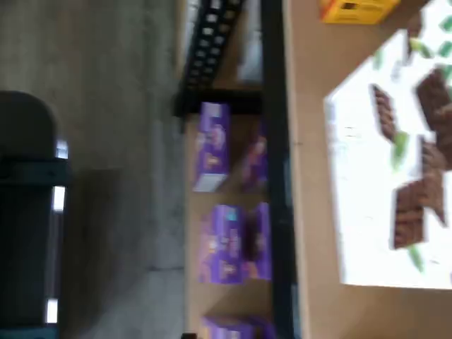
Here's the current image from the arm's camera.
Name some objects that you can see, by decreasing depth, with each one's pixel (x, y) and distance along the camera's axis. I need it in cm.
1. purple box: [254, 172], 87.9 cm
2. purple box: [258, 264], 79.1 cm
3. purple box: [212, 147], 78.1 cm
4. purple box: [221, 258], 74.1 cm
5. black perforated metal rail: [216, 20], 66.3 cm

